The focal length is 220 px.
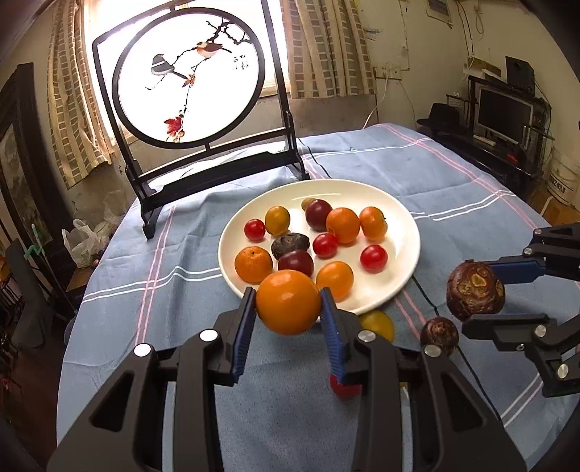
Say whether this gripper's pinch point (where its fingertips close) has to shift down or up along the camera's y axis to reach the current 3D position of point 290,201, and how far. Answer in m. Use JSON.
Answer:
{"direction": "up", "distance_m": 0.095}

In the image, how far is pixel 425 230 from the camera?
10.72 inches

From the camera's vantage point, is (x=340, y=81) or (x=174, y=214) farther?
(x=340, y=81)

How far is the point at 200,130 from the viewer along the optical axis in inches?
14.58

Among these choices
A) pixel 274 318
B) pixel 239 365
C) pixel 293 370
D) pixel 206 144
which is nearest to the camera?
pixel 239 365

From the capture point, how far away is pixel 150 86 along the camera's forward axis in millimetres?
279

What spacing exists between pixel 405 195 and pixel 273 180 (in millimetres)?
271

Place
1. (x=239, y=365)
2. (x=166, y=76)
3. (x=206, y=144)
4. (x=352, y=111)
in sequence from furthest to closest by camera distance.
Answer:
1. (x=352, y=111)
2. (x=206, y=144)
3. (x=166, y=76)
4. (x=239, y=365)

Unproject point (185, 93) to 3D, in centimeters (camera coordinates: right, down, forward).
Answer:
(-18.7, -26.8, 31.6)

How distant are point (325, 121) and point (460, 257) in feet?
3.454

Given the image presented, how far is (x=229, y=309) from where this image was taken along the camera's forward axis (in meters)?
0.239

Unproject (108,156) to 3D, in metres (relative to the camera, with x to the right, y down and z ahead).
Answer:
(-0.949, -0.436, 0.845)

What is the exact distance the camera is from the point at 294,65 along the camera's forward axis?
2.473ft

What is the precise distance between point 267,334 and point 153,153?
114.6 centimetres

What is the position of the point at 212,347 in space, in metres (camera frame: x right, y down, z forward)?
(-0.027, 0.040, 0.072)

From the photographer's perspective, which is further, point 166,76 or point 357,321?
point 166,76

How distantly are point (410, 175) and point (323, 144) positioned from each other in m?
0.275

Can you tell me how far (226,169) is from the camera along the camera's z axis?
436 mm

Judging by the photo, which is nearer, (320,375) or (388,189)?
(320,375)

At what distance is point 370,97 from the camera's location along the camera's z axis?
973mm

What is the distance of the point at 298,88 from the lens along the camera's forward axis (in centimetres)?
82.2

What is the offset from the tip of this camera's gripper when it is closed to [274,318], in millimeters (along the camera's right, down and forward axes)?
(-6, 3, -31)

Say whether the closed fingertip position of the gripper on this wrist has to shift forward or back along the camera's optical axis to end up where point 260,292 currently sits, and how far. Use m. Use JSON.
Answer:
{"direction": "back", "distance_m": 0.022}

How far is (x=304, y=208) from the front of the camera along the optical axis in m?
0.333

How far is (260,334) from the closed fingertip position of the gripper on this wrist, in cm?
10.3

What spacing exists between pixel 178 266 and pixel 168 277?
2.7 centimetres

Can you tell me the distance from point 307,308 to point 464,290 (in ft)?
0.289
